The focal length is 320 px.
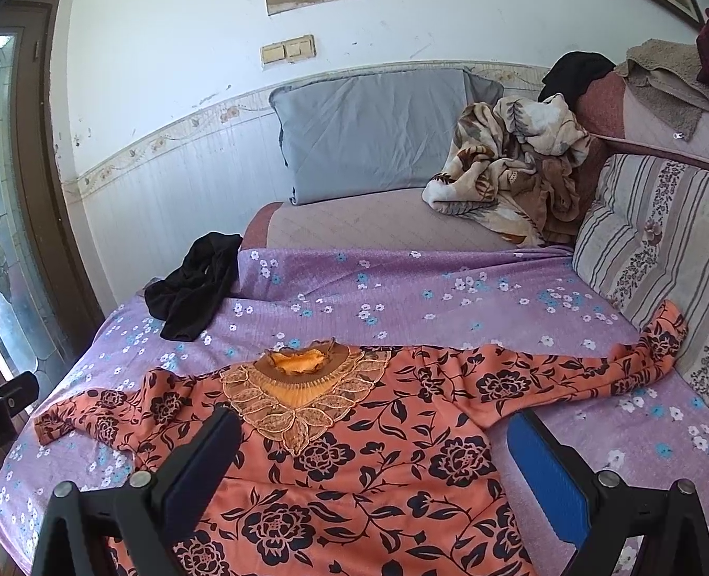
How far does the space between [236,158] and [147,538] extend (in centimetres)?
108.2

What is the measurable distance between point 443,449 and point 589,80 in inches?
37.50

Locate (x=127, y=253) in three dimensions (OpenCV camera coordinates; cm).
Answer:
(-94.0, -16.4, 108.9)

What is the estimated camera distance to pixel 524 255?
684 millimetres

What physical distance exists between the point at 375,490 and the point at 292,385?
0.744ft

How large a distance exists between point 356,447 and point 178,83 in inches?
47.44

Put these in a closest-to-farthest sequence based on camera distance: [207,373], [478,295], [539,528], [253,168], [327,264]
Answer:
[539,528], [207,373], [478,295], [327,264], [253,168]

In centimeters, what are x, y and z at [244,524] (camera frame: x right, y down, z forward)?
(-11.3, 22.9, 24.1)

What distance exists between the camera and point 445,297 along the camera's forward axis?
0.657 metres

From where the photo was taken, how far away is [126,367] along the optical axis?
0.596 m

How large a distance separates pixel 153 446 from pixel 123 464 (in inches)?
2.85

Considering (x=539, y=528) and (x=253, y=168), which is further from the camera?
(x=253, y=168)

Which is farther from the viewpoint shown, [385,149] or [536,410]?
[385,149]

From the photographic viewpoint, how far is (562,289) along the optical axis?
0.599m

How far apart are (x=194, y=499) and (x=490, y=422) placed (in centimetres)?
33.7

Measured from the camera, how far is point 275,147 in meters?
0.934

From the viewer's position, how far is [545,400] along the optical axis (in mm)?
310

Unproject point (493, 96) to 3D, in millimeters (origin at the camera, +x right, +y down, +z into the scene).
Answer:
(407, -592, 786)

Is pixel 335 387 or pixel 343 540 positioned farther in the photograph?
pixel 335 387

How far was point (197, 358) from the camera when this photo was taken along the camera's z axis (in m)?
0.594

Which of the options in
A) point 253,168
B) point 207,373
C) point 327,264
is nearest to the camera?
point 207,373

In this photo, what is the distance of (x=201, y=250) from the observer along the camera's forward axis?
867 mm

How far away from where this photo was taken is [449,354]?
1.538 feet
